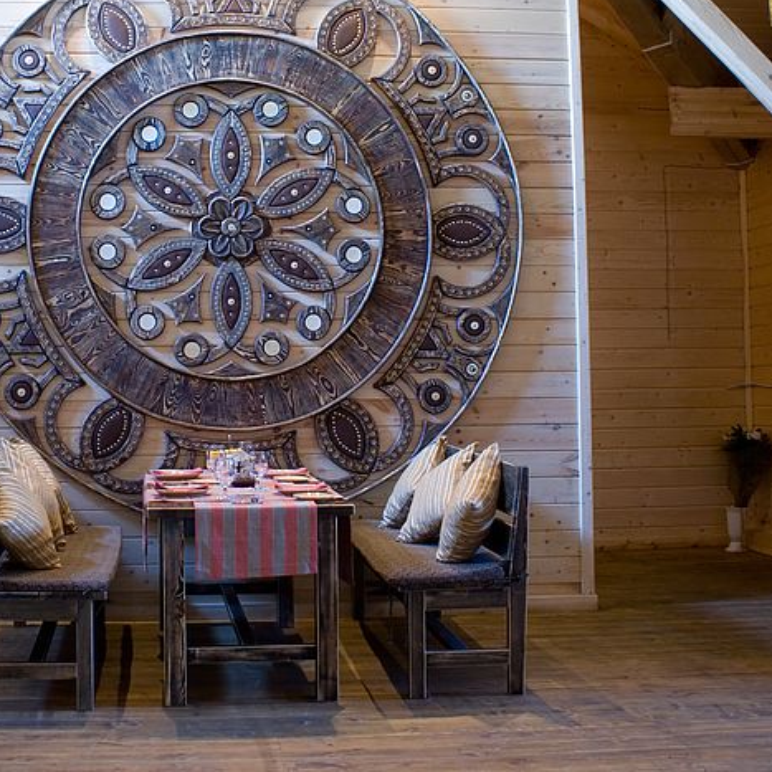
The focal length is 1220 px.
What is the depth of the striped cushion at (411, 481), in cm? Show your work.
Edges: (441, 434), (384, 527)
Physical size ~ 47.2 cm
Size in pixels = sqrt((441 - 384)**2 + (527 - 434)**2) = 109 px
Depth = focal length * physical size / size in pixels = 1220 * 47.2 / 109 = 528.3 cm
